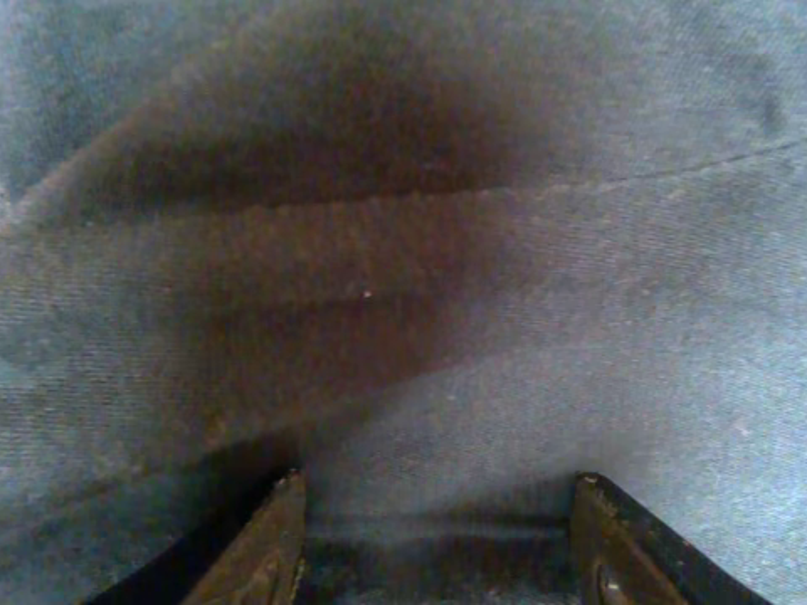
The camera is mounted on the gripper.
1. How far apart sideways are the gripper tips and the dark garment near [468, 249], and in what direction?
Right by 0.005 m.
2. find the forward offset of the dark garment near [468, 249] from the fingertips along the gripper's pointing direction
0.013 m.
3. Looking through the wrist camera, do I go up or down to face the dark garment near [468, 249] head-on?
Up.
